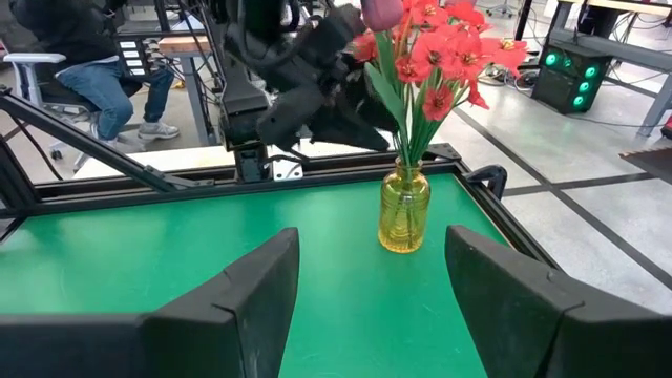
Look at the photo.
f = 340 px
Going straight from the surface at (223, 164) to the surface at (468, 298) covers 0.628 metres.
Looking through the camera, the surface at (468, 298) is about 0.089 metres away.
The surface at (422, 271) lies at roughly 0.444 metres from the camera.
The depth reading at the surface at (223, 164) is 0.660 metres.
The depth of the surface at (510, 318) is 0.071 metres.
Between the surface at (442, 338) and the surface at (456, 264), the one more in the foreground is the surface at (456, 264).
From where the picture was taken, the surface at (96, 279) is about 0.440 metres away.
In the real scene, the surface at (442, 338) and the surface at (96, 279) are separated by 0.436 metres, point to point.
